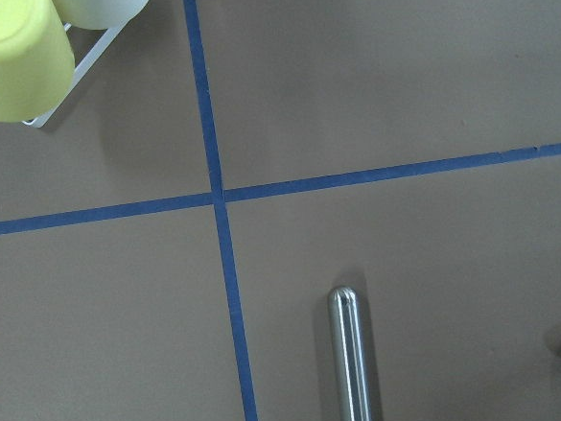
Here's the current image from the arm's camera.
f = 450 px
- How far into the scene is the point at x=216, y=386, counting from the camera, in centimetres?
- 35.5 cm
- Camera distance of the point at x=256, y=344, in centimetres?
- 35.7 cm
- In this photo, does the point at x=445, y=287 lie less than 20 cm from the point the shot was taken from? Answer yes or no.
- No
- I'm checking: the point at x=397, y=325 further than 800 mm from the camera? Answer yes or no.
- No
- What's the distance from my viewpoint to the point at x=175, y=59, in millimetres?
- 348 mm
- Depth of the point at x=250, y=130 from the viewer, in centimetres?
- 35.3 cm
